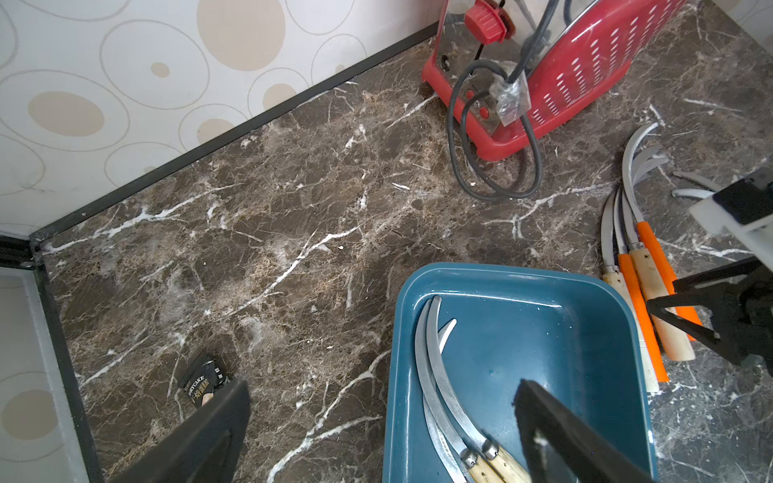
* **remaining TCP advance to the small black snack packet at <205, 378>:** 0.150 m
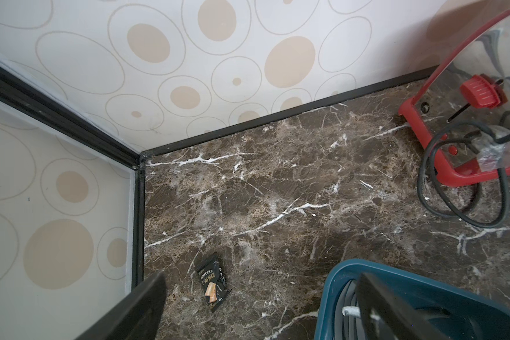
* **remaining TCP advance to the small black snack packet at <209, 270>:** 0.177 m
